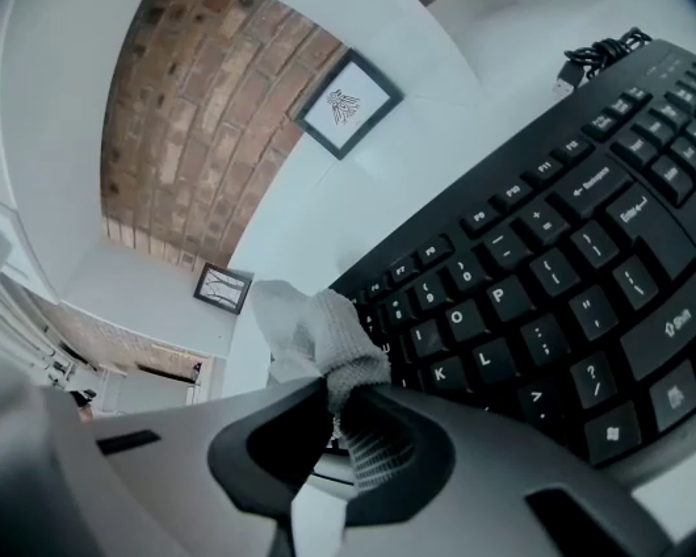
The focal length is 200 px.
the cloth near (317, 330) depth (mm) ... 106
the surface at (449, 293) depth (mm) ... 85
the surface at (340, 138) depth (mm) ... 310
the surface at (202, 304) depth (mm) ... 522
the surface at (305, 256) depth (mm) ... 292
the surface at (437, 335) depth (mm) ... 82
